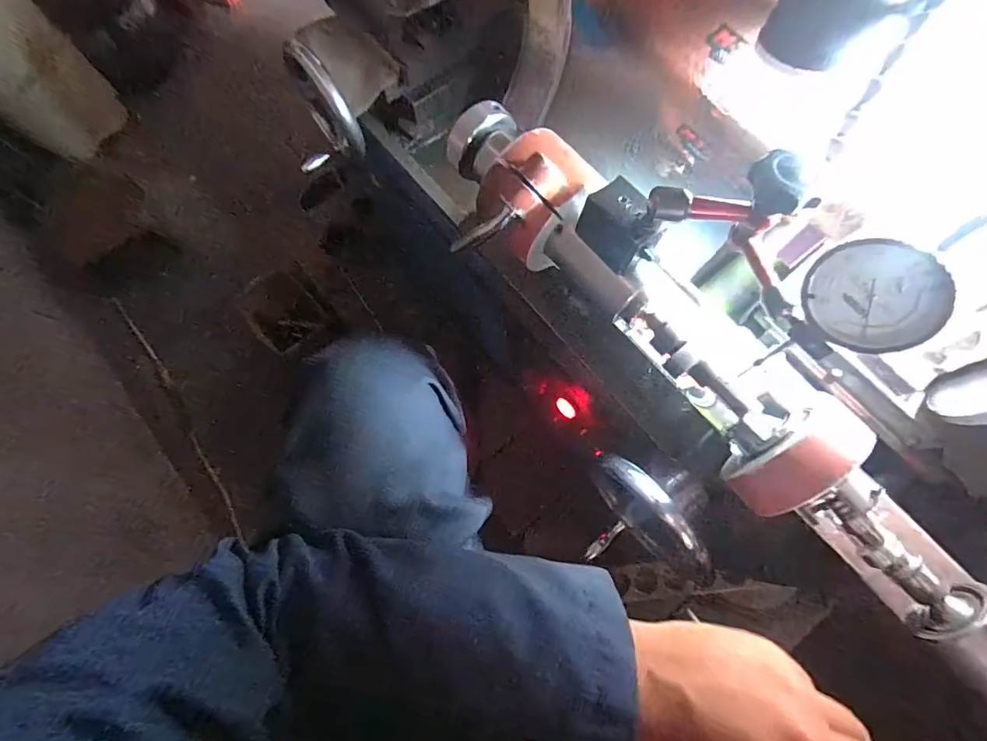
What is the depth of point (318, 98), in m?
0.533
